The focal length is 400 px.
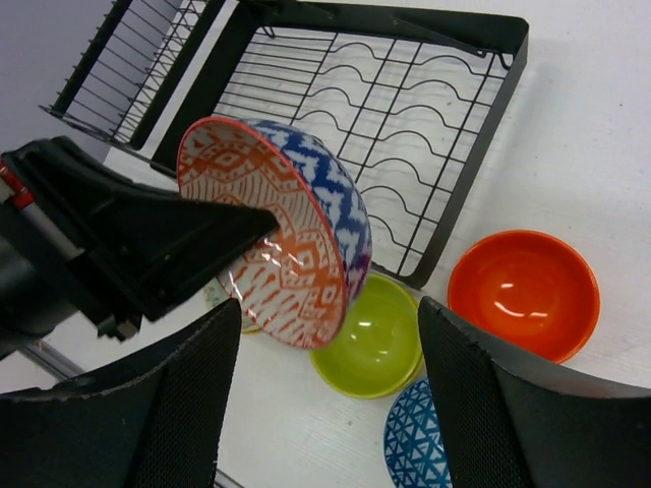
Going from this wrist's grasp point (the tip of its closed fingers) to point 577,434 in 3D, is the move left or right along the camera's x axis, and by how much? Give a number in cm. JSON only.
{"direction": "right", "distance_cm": 3.3}

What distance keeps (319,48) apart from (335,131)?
14.5cm

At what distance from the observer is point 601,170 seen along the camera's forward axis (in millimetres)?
386

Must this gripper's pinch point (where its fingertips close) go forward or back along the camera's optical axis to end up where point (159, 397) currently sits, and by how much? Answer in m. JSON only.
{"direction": "back", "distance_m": 0.075}

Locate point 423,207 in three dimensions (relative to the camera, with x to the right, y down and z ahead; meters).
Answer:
(0.097, -0.046, 0.430)

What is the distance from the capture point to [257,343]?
18.86 inches

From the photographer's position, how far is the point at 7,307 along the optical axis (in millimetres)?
179

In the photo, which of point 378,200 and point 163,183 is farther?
point 163,183

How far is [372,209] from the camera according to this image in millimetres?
452

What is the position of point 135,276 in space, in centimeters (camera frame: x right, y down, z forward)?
(-8.9, 1.2, 17.9)

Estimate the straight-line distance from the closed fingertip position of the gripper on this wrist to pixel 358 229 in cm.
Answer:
3.0

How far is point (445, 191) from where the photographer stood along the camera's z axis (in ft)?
1.40

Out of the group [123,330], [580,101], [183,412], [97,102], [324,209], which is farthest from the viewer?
[97,102]

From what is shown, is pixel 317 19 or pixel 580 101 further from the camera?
pixel 317 19

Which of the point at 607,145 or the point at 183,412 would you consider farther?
the point at 607,145

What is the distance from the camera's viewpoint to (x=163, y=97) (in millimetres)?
491

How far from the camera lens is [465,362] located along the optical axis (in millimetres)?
92

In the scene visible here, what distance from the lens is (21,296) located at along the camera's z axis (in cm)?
17.8

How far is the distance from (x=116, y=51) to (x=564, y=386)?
859mm

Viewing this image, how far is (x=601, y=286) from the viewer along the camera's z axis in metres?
0.36

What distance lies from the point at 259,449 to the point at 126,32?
2.405 feet

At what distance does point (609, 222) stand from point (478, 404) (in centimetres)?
37.1

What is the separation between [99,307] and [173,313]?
0.39 metres

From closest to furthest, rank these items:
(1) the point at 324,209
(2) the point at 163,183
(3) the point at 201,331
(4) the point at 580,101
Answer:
1. (3) the point at 201,331
2. (1) the point at 324,209
3. (4) the point at 580,101
4. (2) the point at 163,183

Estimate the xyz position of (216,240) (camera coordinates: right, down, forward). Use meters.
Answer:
(-0.056, -0.005, 0.191)

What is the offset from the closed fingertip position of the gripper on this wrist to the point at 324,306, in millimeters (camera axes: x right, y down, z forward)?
(-3, 8, 38)

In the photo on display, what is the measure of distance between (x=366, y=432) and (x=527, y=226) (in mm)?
263
